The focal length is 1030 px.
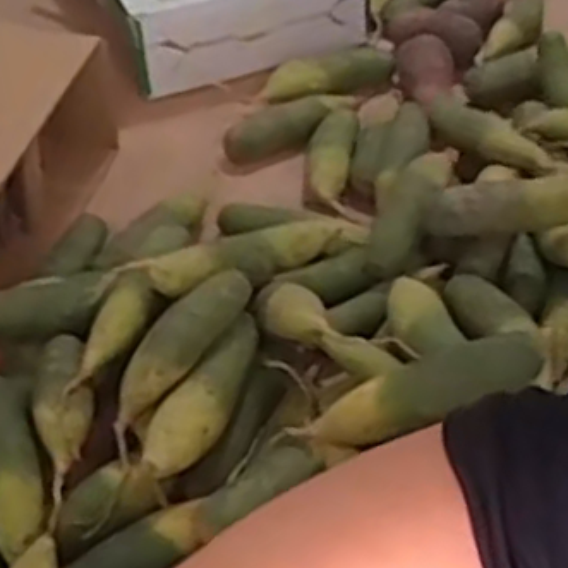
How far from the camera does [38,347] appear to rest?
3.603 ft

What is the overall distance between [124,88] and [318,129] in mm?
280

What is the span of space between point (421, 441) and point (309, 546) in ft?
0.185

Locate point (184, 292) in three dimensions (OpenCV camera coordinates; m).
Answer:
(-0.099, 0.009, 1.041)

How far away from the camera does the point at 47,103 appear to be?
124.6 cm

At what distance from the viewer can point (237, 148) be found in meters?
1.414

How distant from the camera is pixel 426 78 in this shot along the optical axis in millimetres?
1471

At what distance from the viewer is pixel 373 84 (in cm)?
153.0

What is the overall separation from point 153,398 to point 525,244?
1.549ft

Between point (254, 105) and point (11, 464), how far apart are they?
72.4cm

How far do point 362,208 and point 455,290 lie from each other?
281mm

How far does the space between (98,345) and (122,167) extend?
0.535 m

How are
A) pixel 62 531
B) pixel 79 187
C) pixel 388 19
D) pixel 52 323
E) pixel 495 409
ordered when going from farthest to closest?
pixel 388 19, pixel 79 187, pixel 52 323, pixel 62 531, pixel 495 409

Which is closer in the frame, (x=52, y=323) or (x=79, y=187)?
(x=52, y=323)

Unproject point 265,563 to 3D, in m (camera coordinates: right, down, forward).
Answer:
(-0.006, 0.087, 0.320)

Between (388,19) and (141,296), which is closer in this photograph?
(141,296)

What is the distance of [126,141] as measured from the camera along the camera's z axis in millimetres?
1471

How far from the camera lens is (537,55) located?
4.713 ft

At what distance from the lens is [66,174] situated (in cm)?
143.2

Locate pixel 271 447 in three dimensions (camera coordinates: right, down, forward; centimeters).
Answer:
(-1.1, 15.0, 95.3)

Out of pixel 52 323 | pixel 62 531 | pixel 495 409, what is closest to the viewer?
pixel 495 409

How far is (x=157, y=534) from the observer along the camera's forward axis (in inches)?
36.56

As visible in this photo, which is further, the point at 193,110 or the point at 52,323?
the point at 193,110
